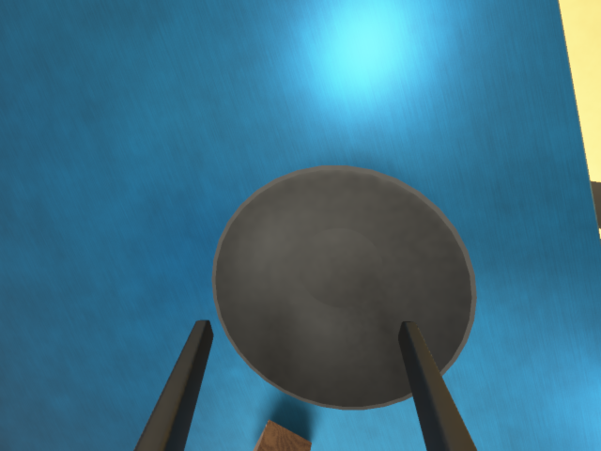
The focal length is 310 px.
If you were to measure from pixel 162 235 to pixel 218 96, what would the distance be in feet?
0.478

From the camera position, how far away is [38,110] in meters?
0.306

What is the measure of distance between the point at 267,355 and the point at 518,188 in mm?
241

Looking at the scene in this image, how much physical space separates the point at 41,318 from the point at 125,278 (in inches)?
5.50

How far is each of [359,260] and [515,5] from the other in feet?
0.702

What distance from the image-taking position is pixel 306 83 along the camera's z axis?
249 millimetres

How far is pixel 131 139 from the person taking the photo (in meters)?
0.292

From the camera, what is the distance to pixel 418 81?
0.232 metres

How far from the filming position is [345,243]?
268 mm

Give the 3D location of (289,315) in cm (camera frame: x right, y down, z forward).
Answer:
(-1.0, 8.3, 28.3)

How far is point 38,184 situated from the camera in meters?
0.326

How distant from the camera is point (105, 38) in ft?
0.902

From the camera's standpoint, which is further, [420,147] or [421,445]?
[421,445]

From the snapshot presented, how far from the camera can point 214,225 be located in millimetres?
294

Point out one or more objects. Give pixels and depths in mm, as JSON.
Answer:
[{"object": "bowl", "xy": [341, 285], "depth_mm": 277}]

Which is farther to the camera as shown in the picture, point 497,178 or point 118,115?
point 118,115

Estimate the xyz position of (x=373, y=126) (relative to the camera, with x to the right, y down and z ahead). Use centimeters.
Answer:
(5.8, -8.0, 24.6)

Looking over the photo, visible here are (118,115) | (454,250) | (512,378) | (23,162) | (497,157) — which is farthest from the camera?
(23,162)
